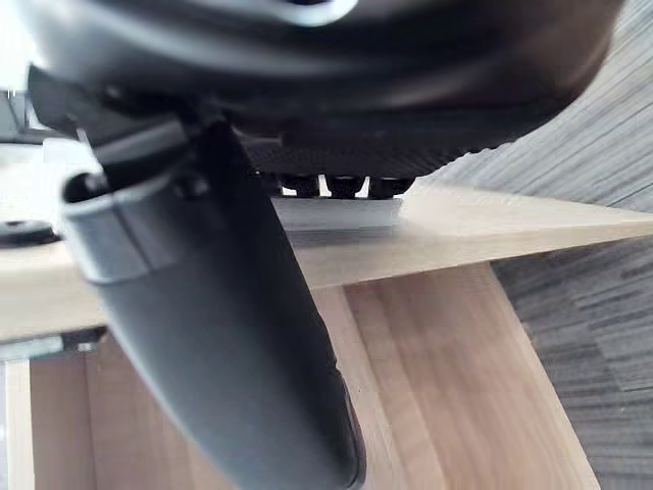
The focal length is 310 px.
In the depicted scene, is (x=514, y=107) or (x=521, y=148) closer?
(x=514, y=107)

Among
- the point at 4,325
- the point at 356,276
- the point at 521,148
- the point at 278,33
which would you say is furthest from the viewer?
the point at 521,148

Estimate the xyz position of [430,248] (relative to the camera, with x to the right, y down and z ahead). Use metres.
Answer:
(0.039, 0.000, 0.122)

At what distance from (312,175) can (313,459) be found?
74 millimetres

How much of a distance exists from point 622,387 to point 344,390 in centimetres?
74.9

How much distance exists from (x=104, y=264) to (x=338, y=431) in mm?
66

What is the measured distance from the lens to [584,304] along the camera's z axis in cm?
60.3

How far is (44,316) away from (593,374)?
819mm

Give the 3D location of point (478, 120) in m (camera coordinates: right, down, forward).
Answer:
(0.029, -0.025, 0.061)

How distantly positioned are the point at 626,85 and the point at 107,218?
2.537 ft

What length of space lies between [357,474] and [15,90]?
0.372 metres

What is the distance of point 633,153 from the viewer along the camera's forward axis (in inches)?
20.62

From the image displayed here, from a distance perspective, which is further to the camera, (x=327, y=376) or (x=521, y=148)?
(x=521, y=148)

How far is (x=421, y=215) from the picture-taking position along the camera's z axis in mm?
136

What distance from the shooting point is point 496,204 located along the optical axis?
0.744ft

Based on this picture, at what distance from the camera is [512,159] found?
2.285 ft

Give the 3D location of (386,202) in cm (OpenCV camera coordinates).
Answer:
(2.0, -1.7, 11.6)

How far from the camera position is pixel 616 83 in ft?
1.742

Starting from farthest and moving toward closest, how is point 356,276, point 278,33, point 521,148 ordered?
point 521,148 → point 356,276 → point 278,33

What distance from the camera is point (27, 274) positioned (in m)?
0.060

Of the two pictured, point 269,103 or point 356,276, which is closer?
point 269,103

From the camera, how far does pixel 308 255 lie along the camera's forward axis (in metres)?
0.088

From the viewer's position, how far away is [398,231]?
0.115m
